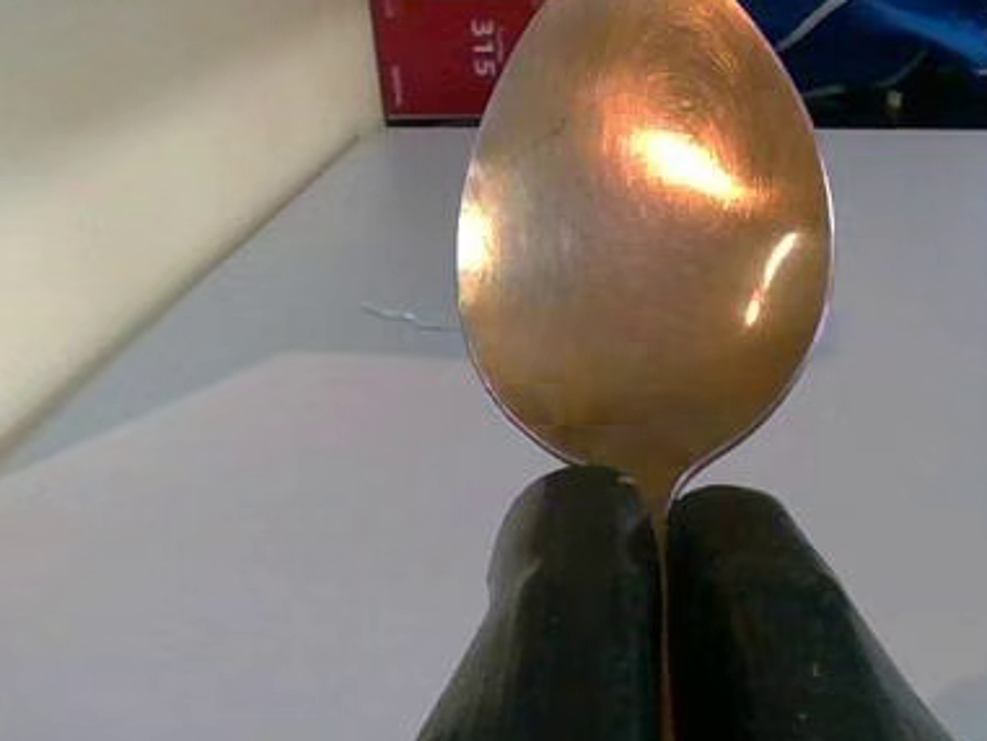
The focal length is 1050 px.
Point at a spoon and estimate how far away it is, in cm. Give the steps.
Pixel: (643, 205)
Opposite edges: (544, 447), (748, 16)
Span in the image = √((748 − 544)² + (447 − 16)²) = 477 px
Actual span ≈ 5.5 cm
Distance from the camera = focal length × actual span ÷ span in the image = 1050 × 5.5 ÷ 477 = 12.1 cm
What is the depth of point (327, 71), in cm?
75.5
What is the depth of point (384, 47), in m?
0.828
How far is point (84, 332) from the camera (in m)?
0.462
